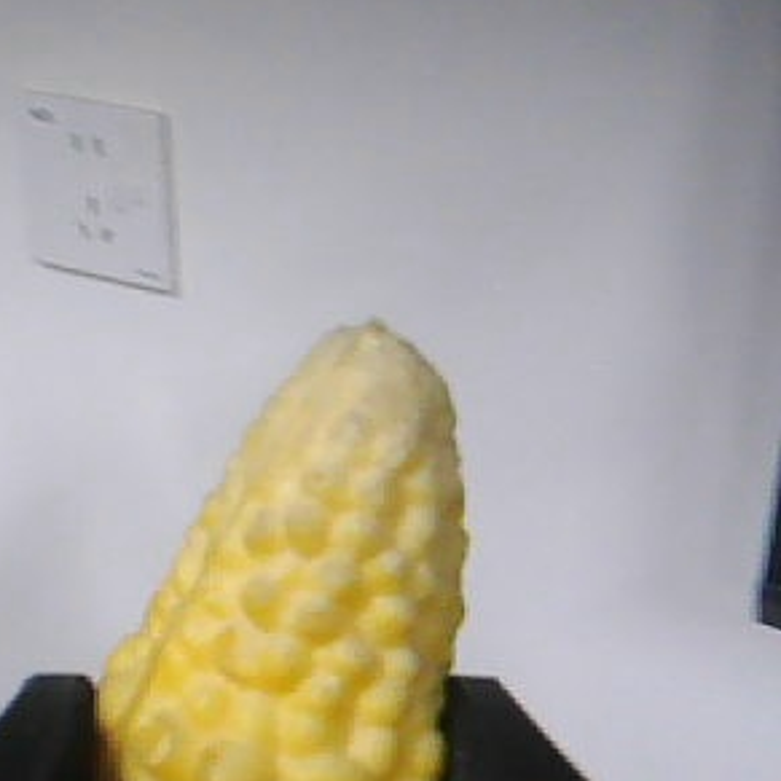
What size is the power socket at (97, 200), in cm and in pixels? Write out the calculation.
Actual size ≈ 8.9 cm
Edge pixels: (92, 99), (101, 276)
Apparent size = √((101 - 92)² + (276 - 99)²) = 177 px
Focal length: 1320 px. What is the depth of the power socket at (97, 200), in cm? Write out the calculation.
Depth = focal length × actual size / apparent size = 1320 × 8.9 / 177 = 66.4 cm
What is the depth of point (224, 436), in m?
0.688
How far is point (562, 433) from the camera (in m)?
0.582
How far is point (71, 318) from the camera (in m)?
0.705
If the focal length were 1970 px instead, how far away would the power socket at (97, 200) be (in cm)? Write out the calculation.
Depth = focal length × actual size / apparent size = 1970 × 8.9 / 177 = 99.1 cm
